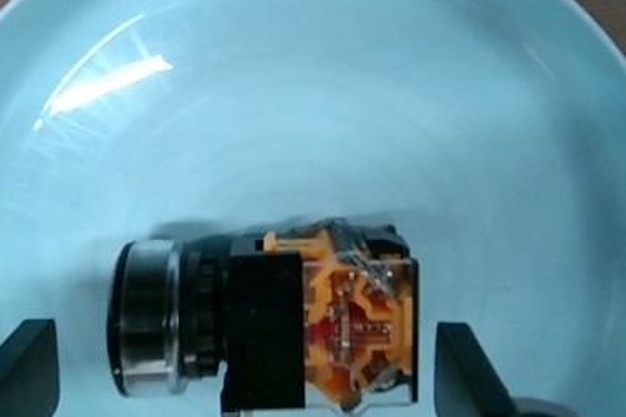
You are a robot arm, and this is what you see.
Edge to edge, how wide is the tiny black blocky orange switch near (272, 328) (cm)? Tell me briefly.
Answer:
The tiny black blocky orange switch near (272, 328) has a width of 3.8 cm.
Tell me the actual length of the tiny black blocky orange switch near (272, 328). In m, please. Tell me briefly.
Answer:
At full length, the tiny black blocky orange switch near (272, 328) measures close to 0.067 m.
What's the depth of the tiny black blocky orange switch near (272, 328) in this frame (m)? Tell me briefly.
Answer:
The tiny black blocky orange switch near (272, 328) sits 0.138 m from the camera.
